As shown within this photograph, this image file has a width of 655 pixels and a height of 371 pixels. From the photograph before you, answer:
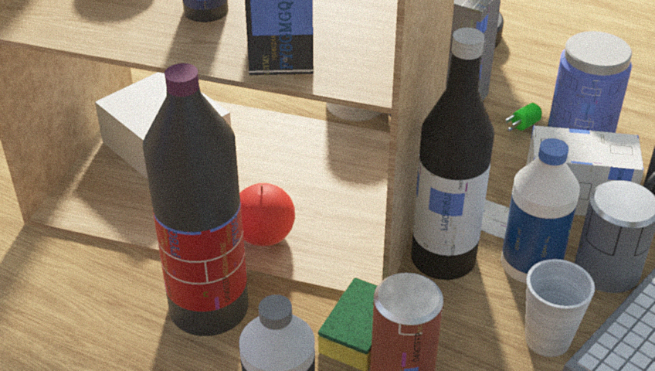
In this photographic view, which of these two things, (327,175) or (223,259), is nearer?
(223,259)

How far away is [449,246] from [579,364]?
7.28 inches

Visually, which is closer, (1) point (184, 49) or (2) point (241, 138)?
(1) point (184, 49)

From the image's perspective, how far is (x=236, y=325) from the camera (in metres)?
1.044

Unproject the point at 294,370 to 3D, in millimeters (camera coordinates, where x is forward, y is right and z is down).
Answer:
(871, -30, 167)

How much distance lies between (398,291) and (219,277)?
189 mm

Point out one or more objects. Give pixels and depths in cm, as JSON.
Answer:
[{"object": "bottle", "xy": [453, 168], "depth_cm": 98.8}]

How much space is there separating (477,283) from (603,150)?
0.226 meters

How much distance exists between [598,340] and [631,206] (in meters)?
0.147

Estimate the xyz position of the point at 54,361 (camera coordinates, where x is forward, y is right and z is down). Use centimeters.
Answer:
(100.8, -28.6, 18.4)

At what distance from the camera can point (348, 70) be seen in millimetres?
939

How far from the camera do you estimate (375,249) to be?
1124 mm

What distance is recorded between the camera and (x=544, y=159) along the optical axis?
1002 mm

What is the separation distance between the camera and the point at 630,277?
106.2 centimetres

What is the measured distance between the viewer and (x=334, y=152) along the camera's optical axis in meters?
1.258

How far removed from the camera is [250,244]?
1129 mm

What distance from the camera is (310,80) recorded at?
0.926 metres

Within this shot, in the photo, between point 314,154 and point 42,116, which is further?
point 314,154
